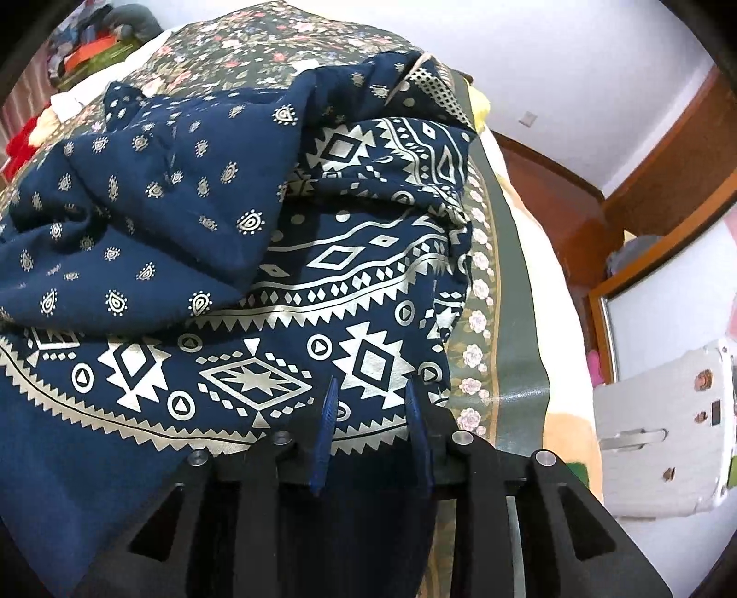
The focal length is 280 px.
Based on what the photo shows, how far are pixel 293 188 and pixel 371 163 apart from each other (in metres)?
0.046

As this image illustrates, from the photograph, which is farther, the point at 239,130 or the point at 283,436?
the point at 239,130

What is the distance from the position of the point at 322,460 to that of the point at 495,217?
7.35 inches

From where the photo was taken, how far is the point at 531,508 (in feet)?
0.177

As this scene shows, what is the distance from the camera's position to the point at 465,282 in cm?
14.3

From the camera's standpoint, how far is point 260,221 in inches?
4.08

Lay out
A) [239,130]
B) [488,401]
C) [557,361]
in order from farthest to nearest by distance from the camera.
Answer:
[557,361] → [488,401] → [239,130]

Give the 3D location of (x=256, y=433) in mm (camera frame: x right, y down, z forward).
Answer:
(-44, 47, 95)

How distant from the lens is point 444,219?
5.73 inches

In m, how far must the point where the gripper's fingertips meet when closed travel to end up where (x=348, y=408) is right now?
0.021

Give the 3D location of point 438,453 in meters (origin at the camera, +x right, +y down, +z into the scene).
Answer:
(0.020, 0.042, 0.075)

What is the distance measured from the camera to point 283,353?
0.116 m

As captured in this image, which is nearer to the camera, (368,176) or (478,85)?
(368,176)

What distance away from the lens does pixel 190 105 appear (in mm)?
140

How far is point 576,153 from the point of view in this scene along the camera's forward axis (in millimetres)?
1273

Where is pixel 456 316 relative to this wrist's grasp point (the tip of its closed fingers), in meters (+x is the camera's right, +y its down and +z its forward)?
(0.041, -0.034, 0.006)

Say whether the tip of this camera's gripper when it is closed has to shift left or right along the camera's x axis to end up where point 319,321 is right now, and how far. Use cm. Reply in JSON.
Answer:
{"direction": "left", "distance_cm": 2.4}

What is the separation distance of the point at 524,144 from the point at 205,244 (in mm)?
1899

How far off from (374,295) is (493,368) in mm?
70

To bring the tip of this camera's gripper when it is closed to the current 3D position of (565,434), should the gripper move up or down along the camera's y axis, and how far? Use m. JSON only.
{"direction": "down", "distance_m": 0.032}

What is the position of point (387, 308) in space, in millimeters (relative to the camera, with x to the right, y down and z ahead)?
(7, -1, 128)

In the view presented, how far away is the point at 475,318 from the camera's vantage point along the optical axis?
5.55 inches

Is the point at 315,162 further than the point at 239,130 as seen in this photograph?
Yes

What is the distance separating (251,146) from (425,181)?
98 mm

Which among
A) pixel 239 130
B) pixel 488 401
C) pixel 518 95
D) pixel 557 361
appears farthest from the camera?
pixel 518 95

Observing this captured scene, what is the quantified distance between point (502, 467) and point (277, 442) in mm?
66

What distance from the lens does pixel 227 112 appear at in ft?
0.315
